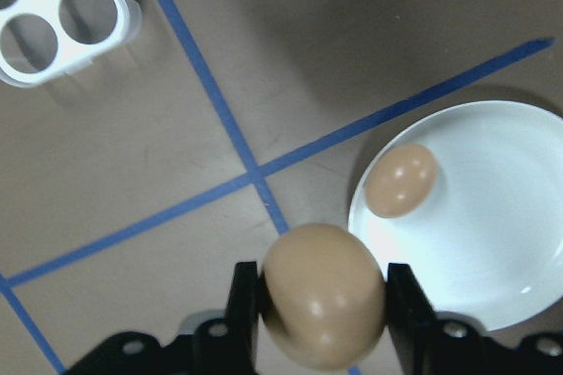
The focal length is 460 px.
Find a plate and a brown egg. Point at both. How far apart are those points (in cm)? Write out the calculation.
Plate: at (494, 245), depth ~ 35.4 cm
Brown egg: at (324, 314), depth ~ 12.8 cm
Gap across the image ~ 15.7 cm
Depth gap = 35.4 - 12.8 = 22.6 cm
Distance = sqrt(gap across the image**2 + depth gap**2) = sqrt(15.7**2 + 22.6**2) = 27.5 cm
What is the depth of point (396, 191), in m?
0.314
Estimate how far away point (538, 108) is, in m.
0.315
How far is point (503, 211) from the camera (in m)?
0.347
